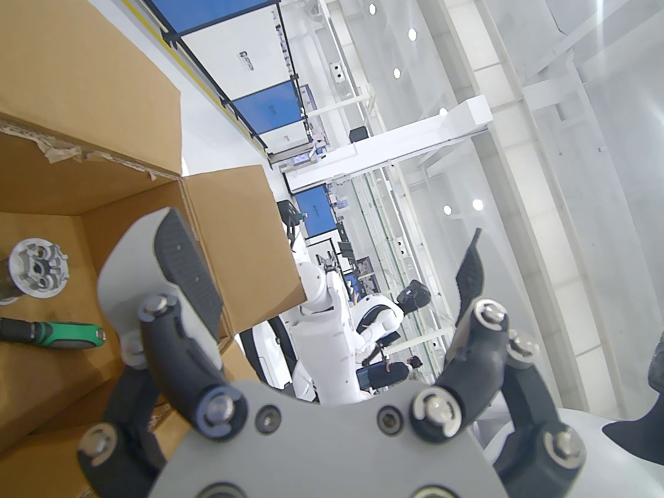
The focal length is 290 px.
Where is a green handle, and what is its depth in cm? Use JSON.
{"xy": [48, 335], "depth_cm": 27.4}
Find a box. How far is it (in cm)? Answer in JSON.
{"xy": [57, 134], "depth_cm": 20.7}
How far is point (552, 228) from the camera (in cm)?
487.9
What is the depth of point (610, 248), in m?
4.364
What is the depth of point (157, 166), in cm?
33.2
